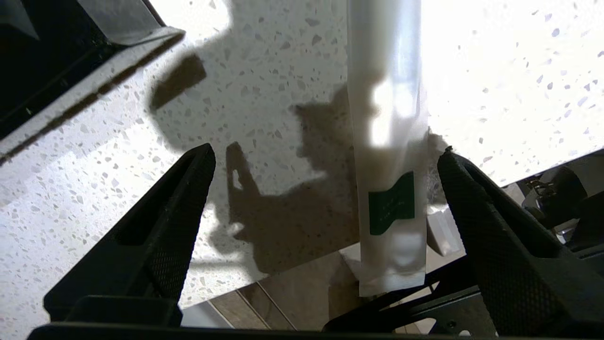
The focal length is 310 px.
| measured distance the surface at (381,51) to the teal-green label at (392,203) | 0.073m |
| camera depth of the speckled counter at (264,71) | 0.138m |
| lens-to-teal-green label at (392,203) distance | 0.155m |
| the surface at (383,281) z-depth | 0.183m |
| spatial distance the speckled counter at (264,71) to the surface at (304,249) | 0.102m |
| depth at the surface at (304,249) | 0.182m |
